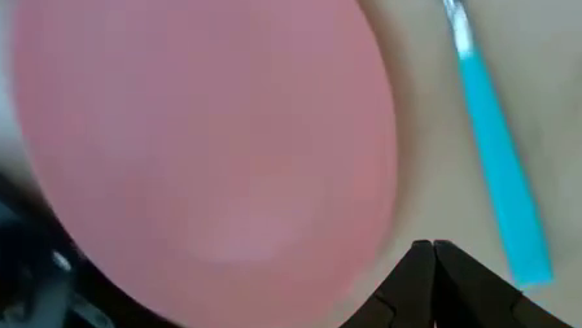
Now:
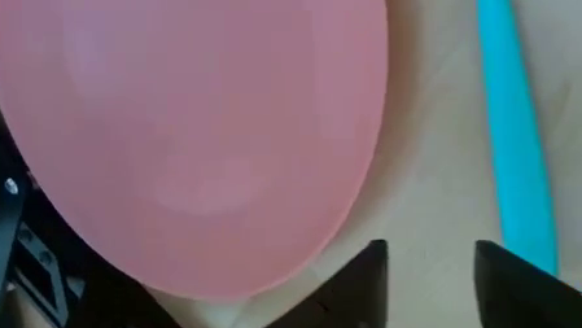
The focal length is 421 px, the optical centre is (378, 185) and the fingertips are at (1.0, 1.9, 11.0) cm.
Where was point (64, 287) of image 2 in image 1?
out of view
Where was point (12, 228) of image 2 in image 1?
[62, 296]
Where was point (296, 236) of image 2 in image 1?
[330, 270]
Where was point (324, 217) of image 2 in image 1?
[355, 252]
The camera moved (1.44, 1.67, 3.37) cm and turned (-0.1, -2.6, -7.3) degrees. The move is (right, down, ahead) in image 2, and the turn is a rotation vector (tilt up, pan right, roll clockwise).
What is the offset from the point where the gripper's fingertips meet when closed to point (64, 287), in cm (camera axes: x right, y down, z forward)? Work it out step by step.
Same point in image 1: out of view, so can't triangulate
Depth ≈ 22.2 cm
Right of the camera ≈ -16.8 cm
Down from the camera ≈ 5.4 cm
Offset = (right, down, depth) - fingertips = (-16.8, 5.4, 22.2) - (1.0, 1.9, 11.0) = (-17.8, 3.5, 11.2) cm
If I closed now, would that point be between the fingertips? no
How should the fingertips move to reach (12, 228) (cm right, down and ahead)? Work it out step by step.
Same point in image 1: (62, 296)
Lens distortion: small
Corrected for the turn = (62, 296) rotated by (0.1, 2.6, 7.3) degrees = (80, 253)
Disparity in x = 80 - 12 = 68 px
Pixels from centre = 80 - 378 = -298 px
Depth = (focal length × move right - pixels from centre × move ahead) / disparity = (421 × 1.44 - (-298) × 3.37) / 68 = (606.24 - (-1004.26)) / 68 = 1610.5 / 68 = 23.7 cm
Right of the camera ≈ -20.9 cm
Down from the camera ≈ 2.5 cm
Offset = (right, down, depth) - fingertips = (-20.9, 2.5, 23.7) - (1.0, 1.9, 11.0) = (-21.9, 0.6, 12.7) cm
If I closed now, would that point be between the fingertips? no
